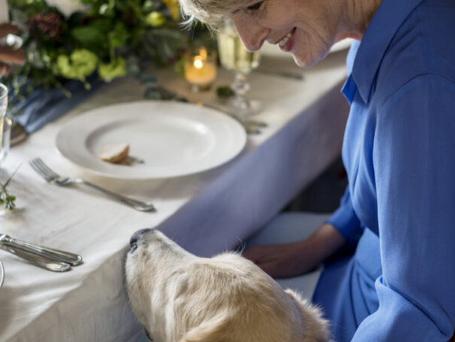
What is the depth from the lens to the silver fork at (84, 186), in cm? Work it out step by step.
Edges: (29, 163), (151, 212)
Physical size parallel to the image plane ~ 26.0 cm
Size in the image = sqrt((151 - 29)**2 + (212 - 163)**2) = 131 px
Focal length ~ 690 px
Depth = focal length * physical size / size in the image = 690 * 26.0 / 131 = 136.9 cm
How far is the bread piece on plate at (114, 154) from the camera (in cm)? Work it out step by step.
Edges: (99, 155), (130, 155)
Physical size parallel to the image plane ~ 6.3 cm
Size in the image = 130 - 99 = 31 px
Depth = focal length * physical size / size in the image = 690 * 6.3 / 31 = 140.2 cm
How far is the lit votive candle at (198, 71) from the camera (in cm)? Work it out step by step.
Edges: (200, 47), (200, 91)
Physical size parallel to the image plane ~ 11.0 cm
Size in the image = 91 - 47 = 44 px
Depth = focal length * physical size / size in the image = 690 * 11.0 / 44 = 172.5 cm
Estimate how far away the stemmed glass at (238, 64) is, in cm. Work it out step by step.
Edges: (227, 21), (247, 118)
Physical size parallel to the image plane ~ 24.2 cm
Size in the image = sqrt((247 - 227)**2 + (118 - 21)**2) = 99 px
Depth = focal length * physical size / size in the image = 690 * 24.2 / 99 = 168.7 cm
